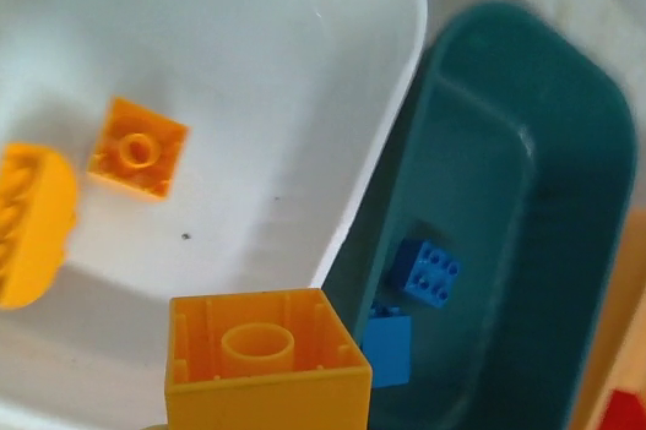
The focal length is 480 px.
How far away from the viewer does the orange lego located at <140, 145> sit?
Answer: About 19.1 centimeters from the camera.
Width across the orange lego located at <140, 145>, please.
Answer: I'd put it at 3.1 centimeters.
Estimate the camera's range to the teal tub located at <505, 167>.
Answer: I'd estimate 32.3 centimeters.
Who's farther from the camera here, the orange-yellow lego located at <17, 259> or the white tub located at <287, 79>?
Answer: The white tub is further.
